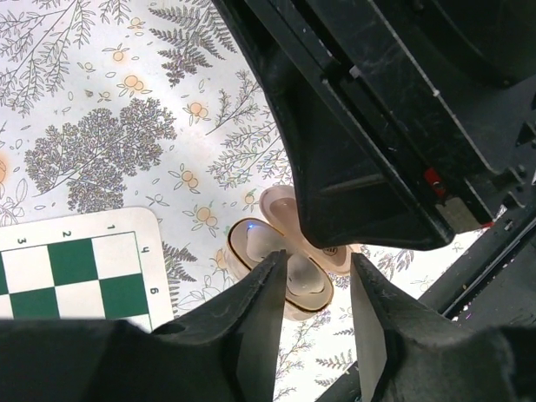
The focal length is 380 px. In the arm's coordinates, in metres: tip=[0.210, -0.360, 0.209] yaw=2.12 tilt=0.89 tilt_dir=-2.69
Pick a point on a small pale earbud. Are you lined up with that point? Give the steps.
Small pale earbud: at (306, 278)
Spot straight below the gripper: (312, 255)
Offset right in the image ≈ -0.004 m
Offset up in the image ≈ -0.010 m
Image right, in the arm's axes = (cos(yaw), sin(yaw)) = (cos(2.12), sin(2.12)) = (-0.522, 0.853)
Image up, in the arm's axes = (-sin(yaw), cos(yaw)) = (-0.853, -0.522)
Move = offset right * image right + offset up * image up = -0.004 * (-0.522, 0.853) + (-0.010) * (-0.853, -0.522) = (0.011, 0.002) m
New position = tip + move = (0.210, -0.360) + (0.011, 0.002) = (0.221, -0.358) m
Distance to move = sqrt(0.011^2 + 0.002^2) = 0.011 m
Lined up (within 0.02 m)? 0.011 < 0.02, so yes
